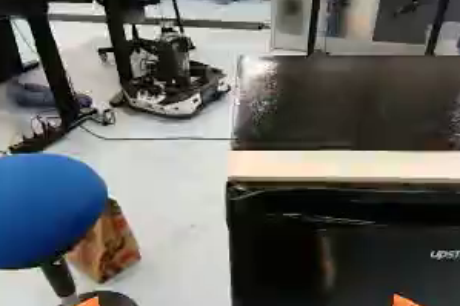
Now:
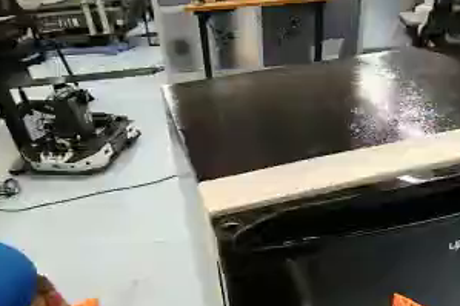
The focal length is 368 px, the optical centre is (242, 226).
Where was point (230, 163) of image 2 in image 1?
[264, 139]
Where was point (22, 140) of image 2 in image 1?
[125, 76]
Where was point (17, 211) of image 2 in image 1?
[109, 140]
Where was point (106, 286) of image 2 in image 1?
[168, 224]
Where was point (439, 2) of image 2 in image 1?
out of view
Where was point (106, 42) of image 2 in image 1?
out of view
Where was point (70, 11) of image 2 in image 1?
out of view
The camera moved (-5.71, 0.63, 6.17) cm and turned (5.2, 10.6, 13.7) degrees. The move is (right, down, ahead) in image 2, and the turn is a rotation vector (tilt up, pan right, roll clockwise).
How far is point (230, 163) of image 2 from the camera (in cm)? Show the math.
In image 1: (264, 139)
Lens distortion: small
Corrected for the turn = (264, 139) rotated by (-5.2, -10.6, -13.7) degrees = (179, 178)
Shift in x = 179 − 230 = -51 px
Pixels from centre = 179 − 242 = -63 px
Depth = (focal length × move right − pixels from centre × move ahead) / shift = (368 × (-5.71) − (-63) × 6.17) / (-51) = (-2101.28 − (-388.71)) / (-51) = -1712.57 / (-51) = 33.6 cm
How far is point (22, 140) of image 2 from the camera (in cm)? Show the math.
In image 1: (125, 76)
Lens distortion: small
Corrected for the turn = (125, 76) rotated by (-5.2, -10.6, -13.7) degrees = (19, 144)
Shift in y = 144 − 140 = 4 px, too small to triangulate
Depth ≈ 220.8 cm
